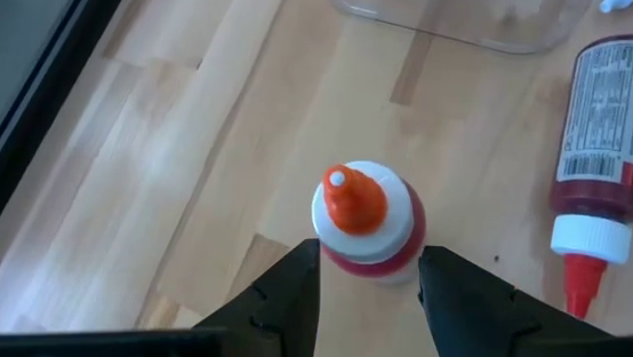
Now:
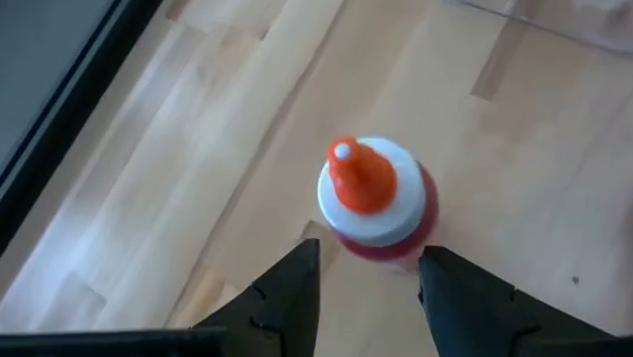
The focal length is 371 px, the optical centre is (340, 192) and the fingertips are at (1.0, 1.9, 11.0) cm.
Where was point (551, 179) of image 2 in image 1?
[466, 169]
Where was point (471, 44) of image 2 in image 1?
[385, 56]
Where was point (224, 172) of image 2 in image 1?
[171, 197]
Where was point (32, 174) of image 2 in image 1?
out of view
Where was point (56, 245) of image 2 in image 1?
[6, 289]
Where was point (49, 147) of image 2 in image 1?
out of view
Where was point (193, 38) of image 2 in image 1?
[131, 73]
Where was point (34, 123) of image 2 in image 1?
out of view
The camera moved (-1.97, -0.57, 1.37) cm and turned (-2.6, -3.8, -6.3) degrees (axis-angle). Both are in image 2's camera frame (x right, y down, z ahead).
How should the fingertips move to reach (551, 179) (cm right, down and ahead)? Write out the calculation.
Match in image 1: (466, 169)
Lens distortion: small
Without the rotation = (466, 169) rotated by (2.6, 3.8, 6.3) degrees = (497, 167)
Shift in x = 497 - 551 = -54 px
Pixels from centre = 497 - 340 = 157 px
Depth = (focal length * move right - pixels from centre * move ahead) / shift = (371 * (-1.97) - 157 * 1.37) / (-54) = (-730.87 - 215.09) / (-54) = -945.96 / (-54) = 17.5 cm
Right of the camera = (x - centre x) * depth / focal length = (551 - 340) * 17.5 / 371 = 10.0 cm
Down from the camera = (y - centre y) * depth / focal length = (179 - 192) * 17.5 / 371 = -0.6 cm
Offset = (right, down, depth) - fingertips = (10.0, -0.6, 17.5) - (1.0, 1.9, 11.0) = (9.0, -2.5, 6.5) cm
Between the fingers? no
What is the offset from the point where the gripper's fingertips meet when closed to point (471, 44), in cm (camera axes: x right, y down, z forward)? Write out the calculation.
Match in image 1: (385, 56)
Lens distortion: small
Without the rotation = (385, 56) rotated by (2.6, 3.8, 6.3) degrees = (427, 42)
Shift in x = 427 - 471 = -44 px
Pixels from centre = 427 - 340 = 87 px
Depth = (focal length * move right - pixels from centre * move ahead) / shift = (371 * (-1.97) - 87 * 1.37) / (-44) = (-730.87 - 119.19) / (-44) = -850.06 / (-44) = 19.3 cm
Right of the camera = (x - centre x) * depth / focal length = (471 - 340) * 19.3 / 371 = 6.8 cm
Down from the camera = (y - centre y) * depth / focal length = (44 - 192) * 19.3 / 371 = -7.7 cm
Offset = (right, down, depth) - fingertips = (6.8, -7.7, 19.3) - (1.0, 1.9, 11.0) = (5.8, -9.6, 8.3) cm
Between the fingers? no
